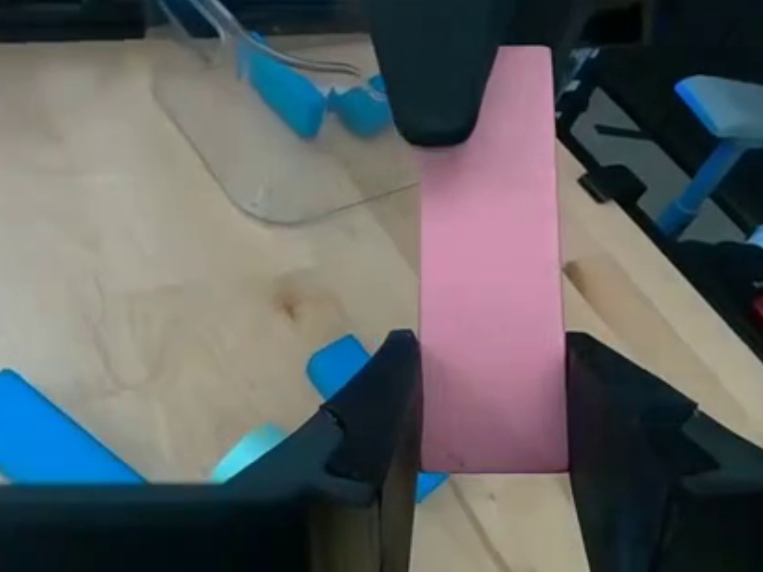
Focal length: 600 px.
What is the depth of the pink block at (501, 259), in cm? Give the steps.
True size: about 2.3 cm
Opposite edges: (421, 261), (560, 259)
Size in the image = sqrt((560 - 421)^2 + (261 - 259)^2) = 139 px
Distance from the camera = focal length * true size / size in the image = 600 * 2.3 / 139 = 9.9 cm
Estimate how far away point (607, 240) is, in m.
0.40
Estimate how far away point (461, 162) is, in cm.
10.5
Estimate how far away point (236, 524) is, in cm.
3.5
